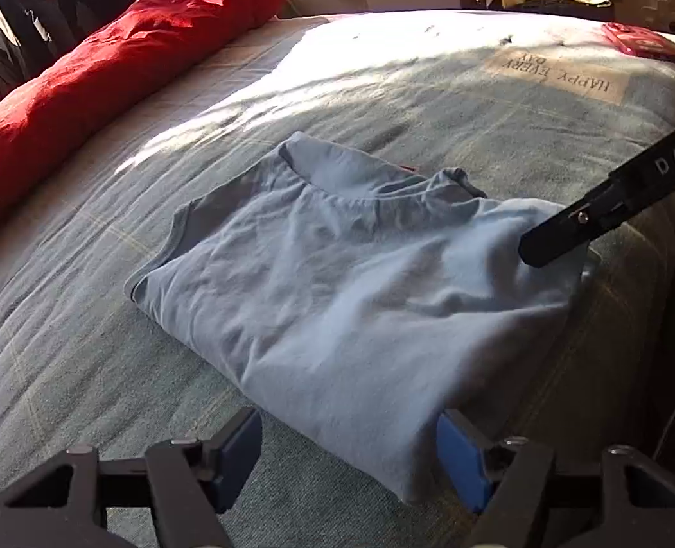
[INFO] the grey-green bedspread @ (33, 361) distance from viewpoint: 35 cm
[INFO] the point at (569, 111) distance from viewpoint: 37 cm
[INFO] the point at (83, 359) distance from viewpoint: 33 cm
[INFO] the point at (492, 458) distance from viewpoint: 9 cm
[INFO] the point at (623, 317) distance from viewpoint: 24 cm
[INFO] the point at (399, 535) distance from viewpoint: 18 cm
